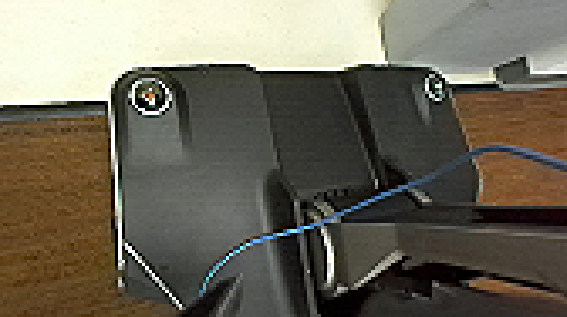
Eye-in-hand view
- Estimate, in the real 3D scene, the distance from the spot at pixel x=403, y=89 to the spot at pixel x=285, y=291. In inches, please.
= 17.2
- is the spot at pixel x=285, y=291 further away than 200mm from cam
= yep
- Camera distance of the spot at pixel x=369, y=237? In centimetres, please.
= 33.4
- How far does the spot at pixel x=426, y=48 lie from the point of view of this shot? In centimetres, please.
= 83.1
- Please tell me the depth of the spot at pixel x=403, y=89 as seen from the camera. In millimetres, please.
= 604
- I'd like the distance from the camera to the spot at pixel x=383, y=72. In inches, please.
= 23.5
